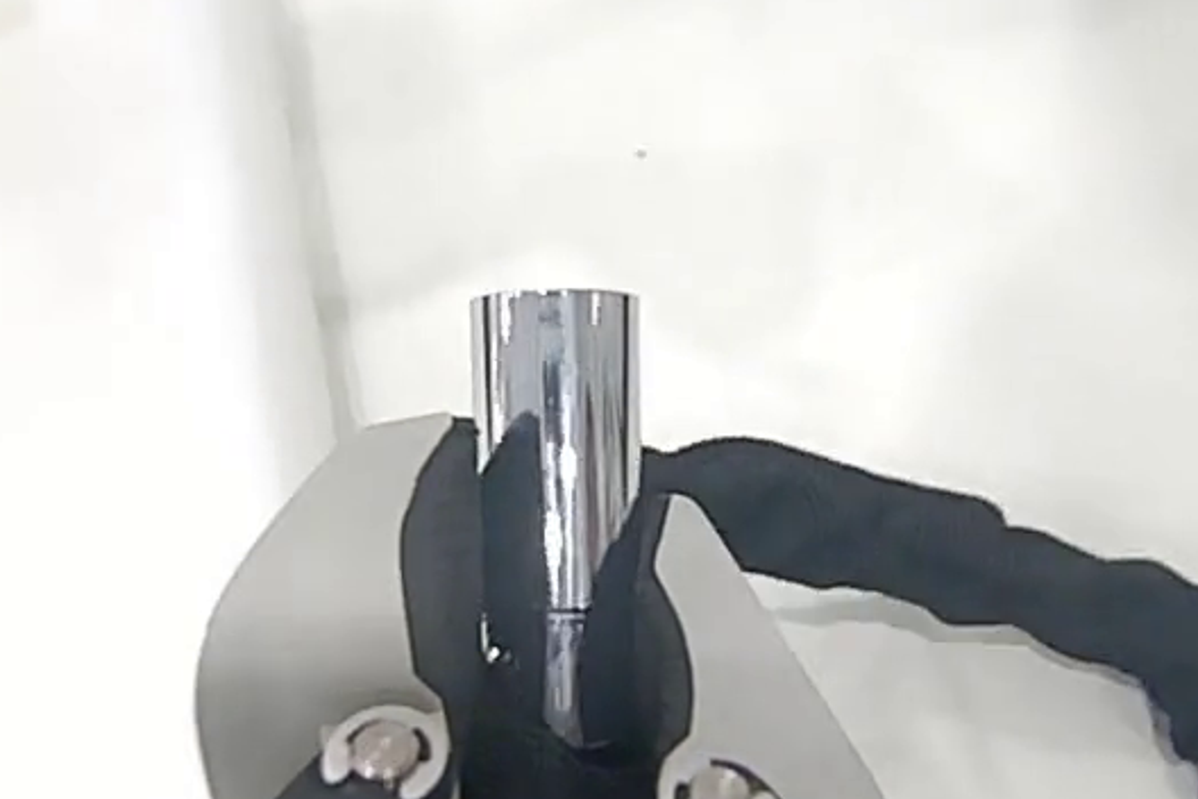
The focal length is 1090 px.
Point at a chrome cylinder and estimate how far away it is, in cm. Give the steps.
Pixel: (554, 359)
Edge pixels: (553, 292), (564, 739)
Apparent size = √((564 - 553)² + (739 - 292)²) = 447 px
Physical size ≈ 4.9 cm
Distance = focal length · physical size / apparent size = 1090 · 4.9 / 447 = 11.9 cm
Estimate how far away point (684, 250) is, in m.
0.236
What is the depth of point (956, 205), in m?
0.230
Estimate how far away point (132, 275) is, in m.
0.209
